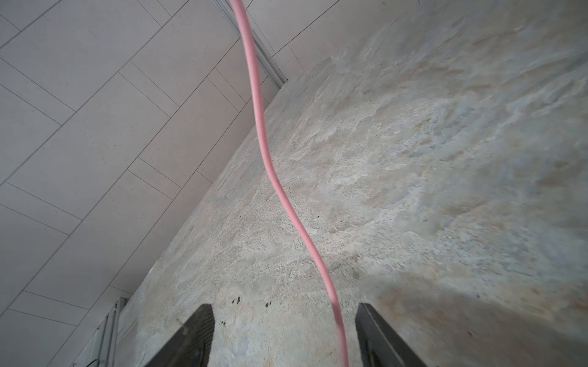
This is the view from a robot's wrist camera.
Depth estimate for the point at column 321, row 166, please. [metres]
0.262 m
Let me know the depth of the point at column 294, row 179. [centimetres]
28.7 cm
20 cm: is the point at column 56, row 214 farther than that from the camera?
yes
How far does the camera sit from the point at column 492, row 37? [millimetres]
195 mm
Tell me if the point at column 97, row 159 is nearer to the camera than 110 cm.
yes
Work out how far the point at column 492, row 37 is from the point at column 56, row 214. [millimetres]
737 mm
